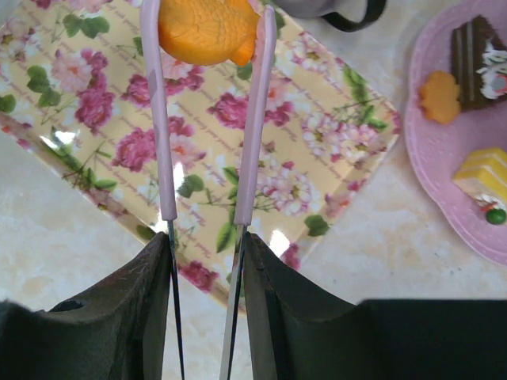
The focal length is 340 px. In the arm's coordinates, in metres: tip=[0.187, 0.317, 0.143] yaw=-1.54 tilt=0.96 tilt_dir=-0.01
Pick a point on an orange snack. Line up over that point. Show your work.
Orange snack: pixel (206, 27)
Where the gripper would land: (204, 233)
Gap right in the image ≈ -0.003 m
Gap up in the image ≈ 0.082 m
Image right, in the arm's axes = (cos(yaw), sin(yaw)) = (cos(-1.54), sin(-1.54)) = (0.031, -1.000)
Image up, in the arm's axes = (-sin(yaw), cos(yaw)) = (1.000, 0.031)
Move = gap right × image right + gap up × image up = -0.003 × (0.031, -1.000) + 0.082 × (1.000, 0.031) = (0.082, 0.006) m
Target = tip + move = (0.187, 0.317) + (0.082, 0.006) = (0.269, 0.323) m
Distance to move = √(0.082² + 0.006²) = 0.082 m
Lined up before the move (within 0.02 m)? 0.082 ≥ 0.02, so no
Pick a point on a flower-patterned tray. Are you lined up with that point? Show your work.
Flower-patterned tray: pixel (55, 81)
Where the gripper would land: (204, 233)
Gap right in the image ≈ -0.120 m
Gap up in the image ≈ 0.120 m
Image right, in the arm's axes = (cos(yaw), sin(yaw)) = (cos(-1.54), sin(-1.54)) = (0.031, -1.000)
Image up, in the arm's axes = (-sin(yaw), cos(yaw)) = (1.000, 0.031)
Move = gap right × image right + gap up × image up = -0.120 × (0.031, -1.000) + 0.120 × (1.000, 0.031) = (0.116, 0.124) m
Target = tip + move = (0.187, 0.317) + (0.116, 0.124) = (0.303, 0.441) m
Distance to move = √(0.116² + 0.124²) = 0.170 m
Lined up (within 0.02 m)? 0.170 ≥ 0.02, so no
